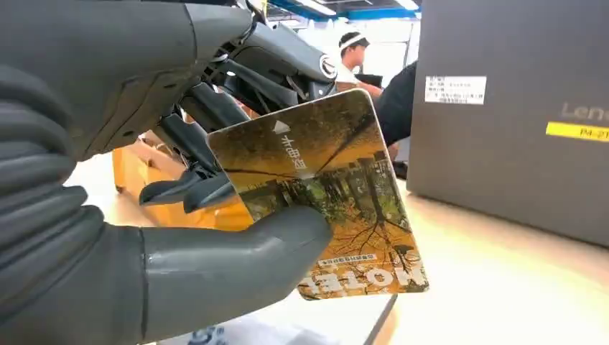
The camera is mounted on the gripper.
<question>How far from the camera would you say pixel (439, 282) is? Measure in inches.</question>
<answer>10.9 in</answer>
